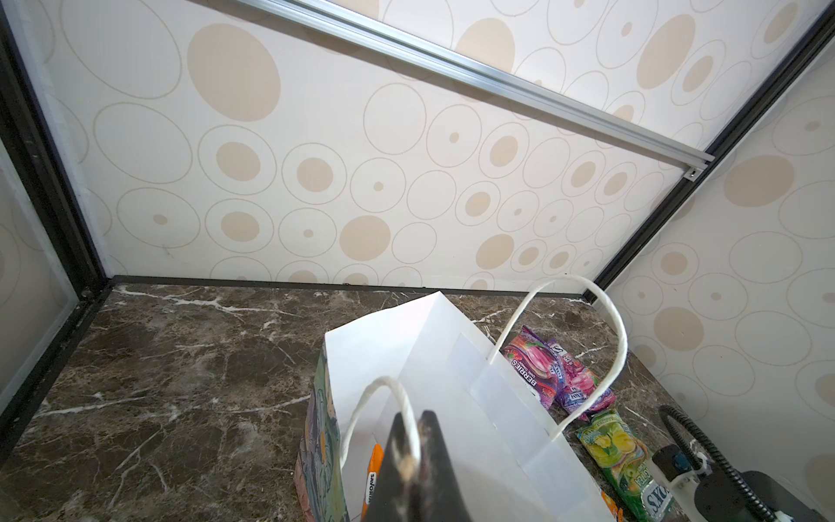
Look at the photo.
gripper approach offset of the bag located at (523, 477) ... 7 centimetres
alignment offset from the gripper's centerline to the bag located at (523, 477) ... 9 centimetres right, 15 centimetres down
